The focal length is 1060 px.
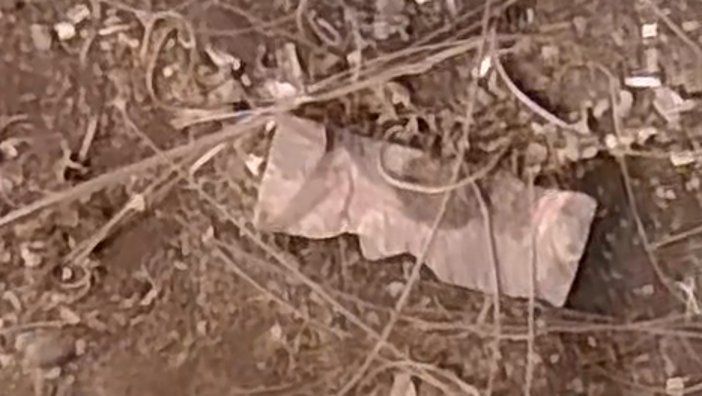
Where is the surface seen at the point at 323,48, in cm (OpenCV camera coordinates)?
(-2.6, -13.9, 98.2)

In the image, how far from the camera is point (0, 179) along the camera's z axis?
0.99 metres

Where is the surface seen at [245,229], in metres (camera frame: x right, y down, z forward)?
(-0.099, 0.029, 0.990)

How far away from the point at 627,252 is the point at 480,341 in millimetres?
158

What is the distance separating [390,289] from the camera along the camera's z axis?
98.8 centimetres

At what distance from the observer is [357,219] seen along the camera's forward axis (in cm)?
95.9

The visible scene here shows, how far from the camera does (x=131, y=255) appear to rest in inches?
38.69

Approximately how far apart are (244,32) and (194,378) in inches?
12.82

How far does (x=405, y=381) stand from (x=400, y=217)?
5.89 inches

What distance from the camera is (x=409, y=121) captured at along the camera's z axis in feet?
3.25

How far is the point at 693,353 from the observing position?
3.228 feet

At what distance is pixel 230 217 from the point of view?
3.247 feet

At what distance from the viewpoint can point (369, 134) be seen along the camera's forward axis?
0.98 m

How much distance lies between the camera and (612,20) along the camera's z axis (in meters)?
1.00

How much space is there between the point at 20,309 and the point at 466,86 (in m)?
0.46

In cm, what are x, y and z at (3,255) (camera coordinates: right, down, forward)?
(-32.5, 5.3, 98.0)

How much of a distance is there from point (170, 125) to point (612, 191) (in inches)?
16.34

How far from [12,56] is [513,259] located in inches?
19.97
